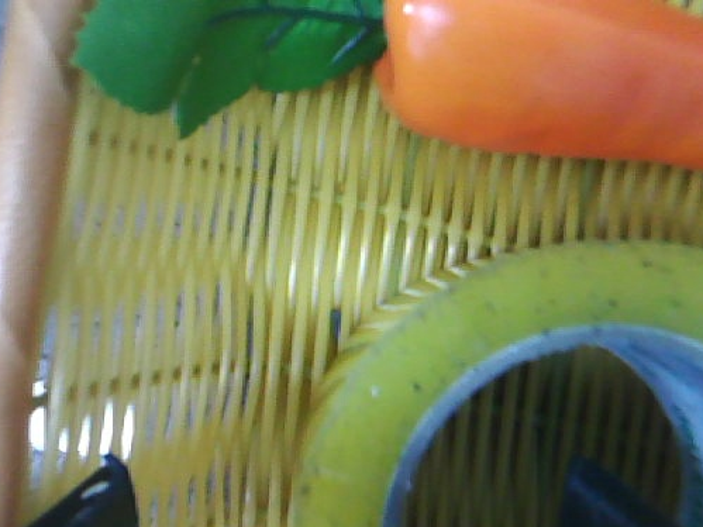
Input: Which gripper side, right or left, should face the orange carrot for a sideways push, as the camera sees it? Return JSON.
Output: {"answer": "right"}
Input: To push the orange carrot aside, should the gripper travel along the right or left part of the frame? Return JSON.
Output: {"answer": "right"}
